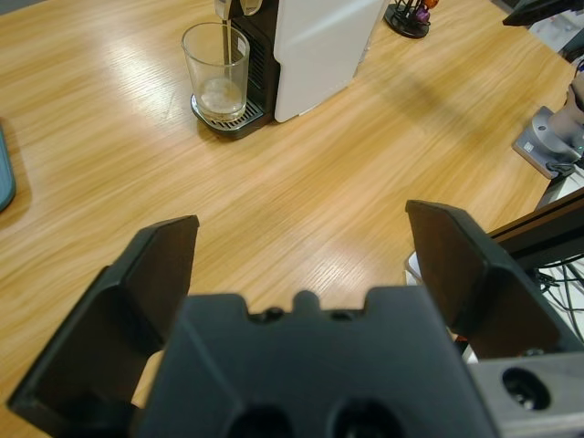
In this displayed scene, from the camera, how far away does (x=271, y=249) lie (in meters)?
0.33

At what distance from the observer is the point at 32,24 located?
387mm

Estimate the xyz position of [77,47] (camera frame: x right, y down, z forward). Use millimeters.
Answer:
(-326, -278, 387)

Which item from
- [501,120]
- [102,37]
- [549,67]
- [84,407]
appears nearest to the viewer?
[84,407]

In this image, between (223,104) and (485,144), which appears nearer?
(223,104)

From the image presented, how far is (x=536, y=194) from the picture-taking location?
0.47 metres

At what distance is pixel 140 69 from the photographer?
395 mm

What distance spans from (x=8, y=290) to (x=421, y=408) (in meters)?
0.38

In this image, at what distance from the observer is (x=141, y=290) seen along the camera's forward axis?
0.08 meters

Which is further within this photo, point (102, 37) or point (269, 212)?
point (102, 37)

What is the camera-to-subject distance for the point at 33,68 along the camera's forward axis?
35.9 cm

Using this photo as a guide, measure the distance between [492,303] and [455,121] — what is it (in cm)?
53.6

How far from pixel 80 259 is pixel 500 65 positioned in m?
0.88

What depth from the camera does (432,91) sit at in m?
0.52

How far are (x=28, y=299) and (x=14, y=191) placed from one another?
0.13 metres

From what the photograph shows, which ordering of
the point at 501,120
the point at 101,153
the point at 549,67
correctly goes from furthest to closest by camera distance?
the point at 549,67
the point at 501,120
the point at 101,153

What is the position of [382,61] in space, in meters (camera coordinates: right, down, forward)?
(0.164, -0.339, 0.523)

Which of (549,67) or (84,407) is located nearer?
(84,407)

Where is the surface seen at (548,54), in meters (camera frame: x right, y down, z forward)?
(0.680, -0.495, 0.703)

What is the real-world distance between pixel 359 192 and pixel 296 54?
0.19 metres

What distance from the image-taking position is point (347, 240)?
36.1cm

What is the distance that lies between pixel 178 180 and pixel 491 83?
26.21 inches

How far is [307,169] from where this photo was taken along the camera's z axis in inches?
15.41
